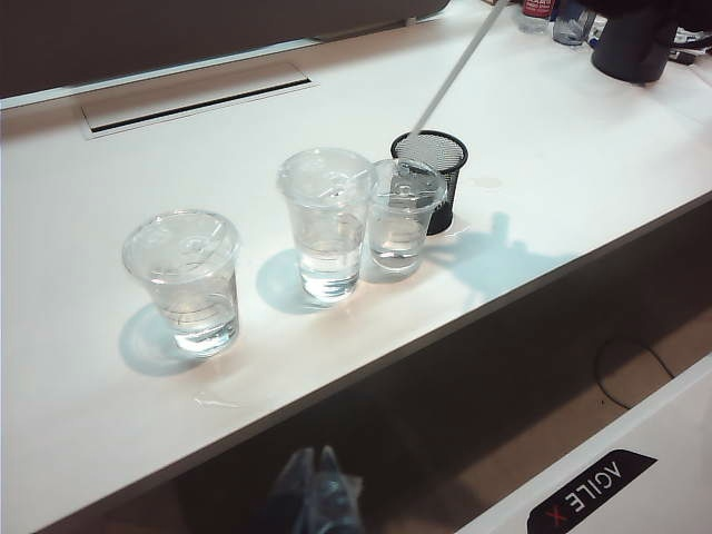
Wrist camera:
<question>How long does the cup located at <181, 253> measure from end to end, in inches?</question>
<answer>5.4in</answer>
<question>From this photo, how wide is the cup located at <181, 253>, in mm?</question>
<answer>86mm</answer>
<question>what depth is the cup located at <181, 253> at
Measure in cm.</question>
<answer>43.5cm</answer>
